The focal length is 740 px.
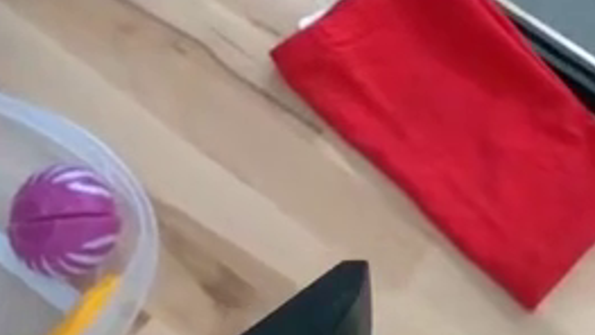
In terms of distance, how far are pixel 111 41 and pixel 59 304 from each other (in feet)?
0.552

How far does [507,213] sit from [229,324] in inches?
6.55

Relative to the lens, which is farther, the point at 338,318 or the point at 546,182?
the point at 546,182

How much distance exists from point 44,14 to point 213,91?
118 mm

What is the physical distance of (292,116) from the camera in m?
0.460

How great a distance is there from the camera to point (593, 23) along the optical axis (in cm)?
165.5

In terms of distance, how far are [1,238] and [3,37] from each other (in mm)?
134

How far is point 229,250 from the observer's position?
0.422 meters

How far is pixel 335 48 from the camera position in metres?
0.459

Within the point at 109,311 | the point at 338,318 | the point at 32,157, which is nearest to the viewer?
the point at 338,318

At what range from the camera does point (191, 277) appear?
1.359 ft

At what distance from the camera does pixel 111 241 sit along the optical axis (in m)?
0.381

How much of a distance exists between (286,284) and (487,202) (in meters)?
0.125

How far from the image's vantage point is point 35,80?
0.475 metres

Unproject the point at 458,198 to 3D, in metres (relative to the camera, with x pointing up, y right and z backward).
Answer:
(-0.018, 0.094, -0.427)

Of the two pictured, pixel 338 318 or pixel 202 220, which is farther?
pixel 202 220

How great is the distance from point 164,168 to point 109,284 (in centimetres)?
8.0

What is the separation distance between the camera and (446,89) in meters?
0.457

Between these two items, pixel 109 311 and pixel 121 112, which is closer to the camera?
pixel 109 311

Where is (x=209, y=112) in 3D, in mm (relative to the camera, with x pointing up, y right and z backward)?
(33, -50, -463)

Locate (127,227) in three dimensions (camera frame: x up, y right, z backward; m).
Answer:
(-0.029, -0.081, -0.389)

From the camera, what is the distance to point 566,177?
42.6cm

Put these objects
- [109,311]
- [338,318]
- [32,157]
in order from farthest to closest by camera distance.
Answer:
[32,157], [109,311], [338,318]
